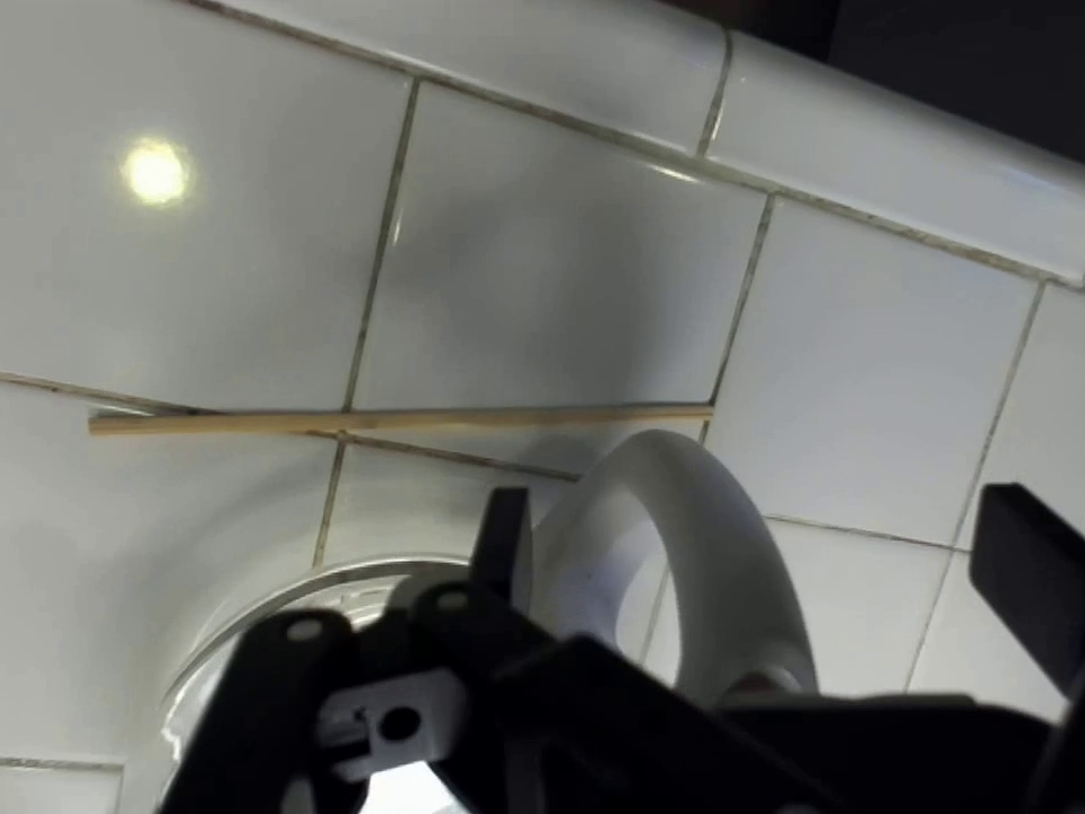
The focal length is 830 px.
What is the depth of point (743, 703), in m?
0.097
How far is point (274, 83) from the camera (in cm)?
21.8
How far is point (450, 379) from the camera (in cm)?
24.8
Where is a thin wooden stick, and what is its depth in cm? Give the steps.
Position in the image: (375, 420)
Edges: (88, 426), (712, 414)
Size in the image = √((712 - 88)² + (426 - 414)²) = 624 px
Actual size ≈ 18.1 cm
Distance from the camera = focal length × actual size / size in the image = 830 × 18.1 / 624 = 24.1 cm
